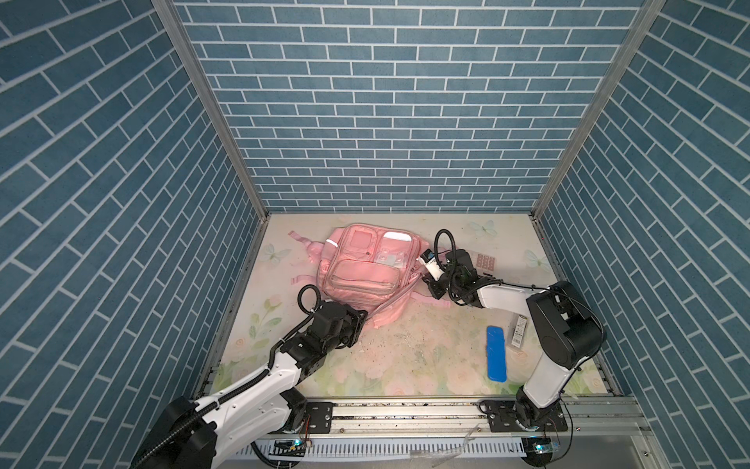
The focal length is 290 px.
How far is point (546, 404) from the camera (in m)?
0.626
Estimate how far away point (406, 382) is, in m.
0.815
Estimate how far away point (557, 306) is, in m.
0.551
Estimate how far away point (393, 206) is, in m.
1.260
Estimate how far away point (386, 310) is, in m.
0.842
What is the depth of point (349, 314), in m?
0.742
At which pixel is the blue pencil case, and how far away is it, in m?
(496, 357), 0.854 m
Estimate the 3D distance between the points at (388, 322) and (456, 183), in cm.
62.0
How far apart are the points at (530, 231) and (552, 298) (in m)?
0.716
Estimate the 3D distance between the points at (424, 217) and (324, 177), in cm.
44.3
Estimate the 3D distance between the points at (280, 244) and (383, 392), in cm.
66.4
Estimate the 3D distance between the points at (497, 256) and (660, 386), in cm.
55.5
